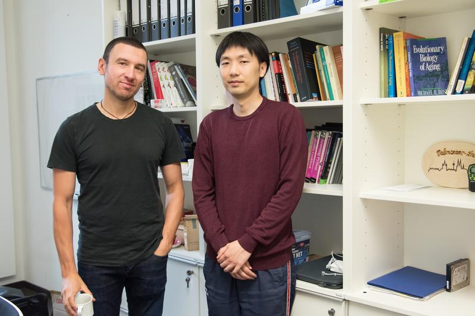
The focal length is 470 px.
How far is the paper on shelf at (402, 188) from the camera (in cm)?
190.3
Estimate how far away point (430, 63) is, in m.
1.80
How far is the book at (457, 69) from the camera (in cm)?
169.0
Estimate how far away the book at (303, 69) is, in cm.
198.7
